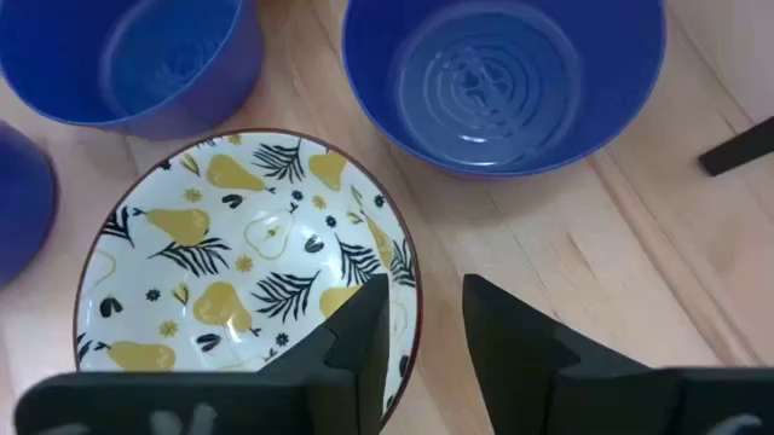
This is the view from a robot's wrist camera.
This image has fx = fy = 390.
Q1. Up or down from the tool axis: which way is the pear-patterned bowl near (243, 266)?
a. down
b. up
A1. a.

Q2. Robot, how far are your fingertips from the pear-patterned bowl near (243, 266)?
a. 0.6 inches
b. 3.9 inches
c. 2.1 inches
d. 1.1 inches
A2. b.

